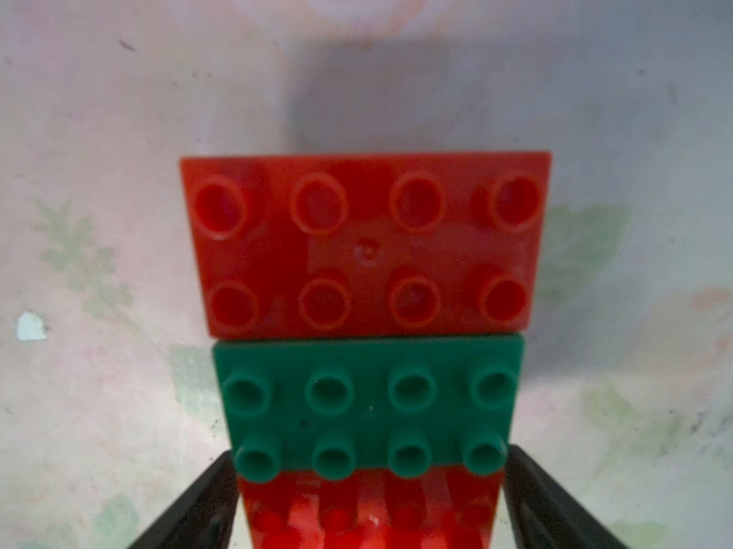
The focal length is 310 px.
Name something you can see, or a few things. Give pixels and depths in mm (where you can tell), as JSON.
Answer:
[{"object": "dark green brick", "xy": [366, 404], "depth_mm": 65}, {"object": "red brick", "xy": [366, 243]}]

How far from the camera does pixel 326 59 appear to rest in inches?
3.21

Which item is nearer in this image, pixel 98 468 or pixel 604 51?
pixel 604 51

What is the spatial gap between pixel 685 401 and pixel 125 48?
0.209 metres

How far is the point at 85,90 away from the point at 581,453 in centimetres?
19.9

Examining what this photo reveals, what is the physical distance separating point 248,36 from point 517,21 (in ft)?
0.223

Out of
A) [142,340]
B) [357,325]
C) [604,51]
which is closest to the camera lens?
[357,325]

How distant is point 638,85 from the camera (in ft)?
0.280

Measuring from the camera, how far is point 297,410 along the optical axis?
0.065 m

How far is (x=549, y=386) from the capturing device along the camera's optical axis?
11.2 centimetres

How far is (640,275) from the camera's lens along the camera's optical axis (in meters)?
0.101

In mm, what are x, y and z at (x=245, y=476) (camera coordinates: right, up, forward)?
(-26, -41, 66)

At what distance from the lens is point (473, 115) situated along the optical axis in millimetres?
86

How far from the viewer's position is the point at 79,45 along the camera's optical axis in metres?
0.079

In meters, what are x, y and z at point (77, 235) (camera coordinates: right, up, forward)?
(-0.087, 0.011, 0.092)

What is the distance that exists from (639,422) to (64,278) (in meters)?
0.208

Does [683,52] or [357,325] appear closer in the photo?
[357,325]

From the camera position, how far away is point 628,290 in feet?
0.336
